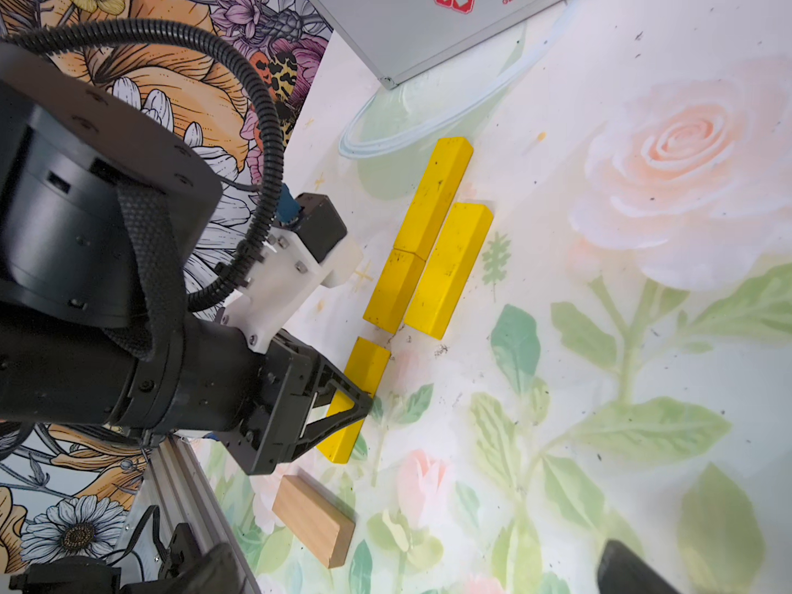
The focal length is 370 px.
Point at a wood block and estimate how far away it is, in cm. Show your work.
Pixel: (313, 518)
Endpoints: (297, 536), (331, 503)
Apparent span = √((331 - 297)² + (536 - 503)²) = 47 px
Physical span ≈ 3.8 cm
Distance = focal length · physical span / apparent span = 370 · 3.8 / 47 = 29.9 cm
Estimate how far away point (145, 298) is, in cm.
14.0
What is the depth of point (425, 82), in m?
0.358
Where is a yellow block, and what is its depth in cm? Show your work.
Pixel: (464, 232)
Endpoints: (430, 259), (468, 275)
Apparent span = √((468 - 430)² + (275 - 259)²) = 41 px
Physical span ≈ 3.1 cm
Distance = focal length · physical span / apparent span = 370 · 3.1 / 41 = 28.0 cm
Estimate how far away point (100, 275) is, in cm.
13.1
